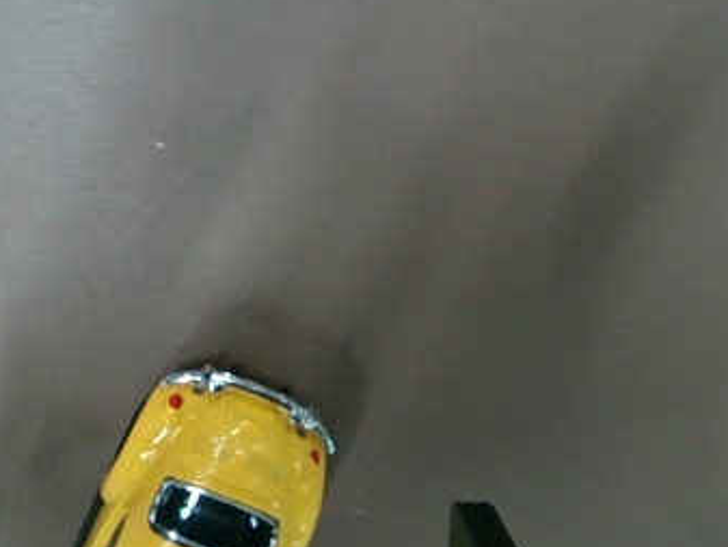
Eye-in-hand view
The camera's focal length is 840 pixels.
How far does the camera sit from the surface at column 260, row 264 in inches?
Answer:
7.3 inches
For this image, determine the depth of the surface at column 385, row 284. Measure in inches.
Answer:
7.5 inches
Depth reading at the surface at column 234, row 241 in inches?
Answer:
7.2 inches
what depth is the surface at column 355, row 29 at
Measure in inches.
Answer:
6.9 inches
Estimate the distance between the camera and the surface at column 297, row 476. Measure in inches.
Answer:
7.2 inches
Can you tell if the surface at column 379, row 392 is more than 10 inches away from the camera?
Answer:
nope
What depth would a depth sensor at the camera report for the surface at column 638, row 193 in inches?
Answer:
7.6 inches
